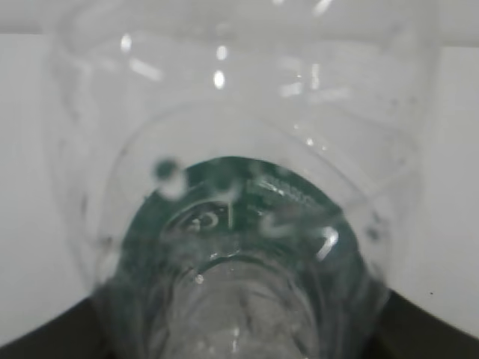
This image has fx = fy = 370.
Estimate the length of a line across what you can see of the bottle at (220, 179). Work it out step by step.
Physical size ≈ 21.4 cm
Opposite edges: (54, 179), (416, 179)
Size in the image = 416 − 54 = 362 px
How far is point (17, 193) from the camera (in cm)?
21.4
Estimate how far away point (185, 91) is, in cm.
29.7
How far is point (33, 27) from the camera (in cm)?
38.7
